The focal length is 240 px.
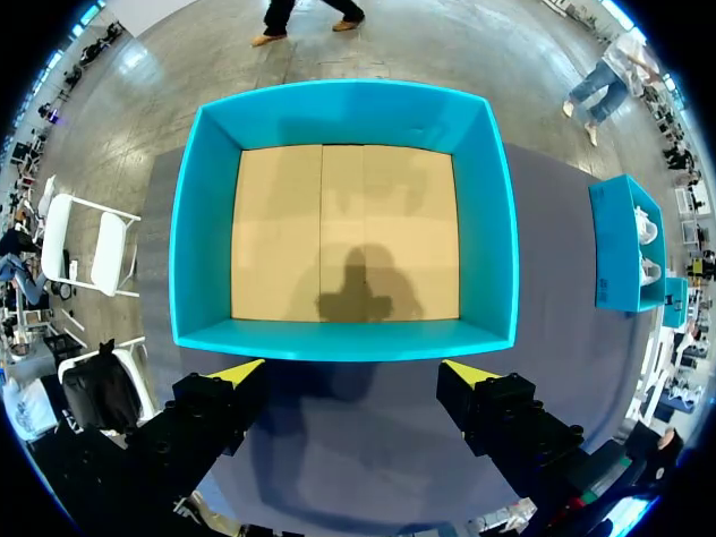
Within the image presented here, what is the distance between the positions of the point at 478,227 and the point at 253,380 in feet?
0.985

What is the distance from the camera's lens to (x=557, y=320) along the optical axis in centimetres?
35.1

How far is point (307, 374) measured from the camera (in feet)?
1.113

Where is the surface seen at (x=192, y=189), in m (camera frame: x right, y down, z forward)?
(-0.198, -0.096, 0.226)

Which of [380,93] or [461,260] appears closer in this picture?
[380,93]

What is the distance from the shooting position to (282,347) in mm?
216

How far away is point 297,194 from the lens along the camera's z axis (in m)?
0.342

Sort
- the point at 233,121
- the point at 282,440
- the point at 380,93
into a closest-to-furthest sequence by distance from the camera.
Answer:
the point at 380,93
the point at 233,121
the point at 282,440

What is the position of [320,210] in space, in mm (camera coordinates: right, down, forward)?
(-56, -86, 343)

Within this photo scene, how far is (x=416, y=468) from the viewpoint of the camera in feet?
1.106

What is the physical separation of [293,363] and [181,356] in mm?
231

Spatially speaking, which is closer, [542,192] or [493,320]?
[493,320]

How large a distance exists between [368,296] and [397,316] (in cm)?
5.1

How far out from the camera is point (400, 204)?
34.6 centimetres

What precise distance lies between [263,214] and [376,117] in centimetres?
21.8

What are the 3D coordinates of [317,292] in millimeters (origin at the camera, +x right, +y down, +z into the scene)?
(-58, 35, 339)

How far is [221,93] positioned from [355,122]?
151.5 centimetres

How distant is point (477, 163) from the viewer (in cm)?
26.7

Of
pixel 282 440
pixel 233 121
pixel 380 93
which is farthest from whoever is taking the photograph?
pixel 282 440

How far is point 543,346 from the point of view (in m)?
0.349

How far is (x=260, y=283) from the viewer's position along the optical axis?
0.337 m

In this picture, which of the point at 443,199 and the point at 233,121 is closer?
the point at 233,121

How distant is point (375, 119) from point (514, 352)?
0.444 meters
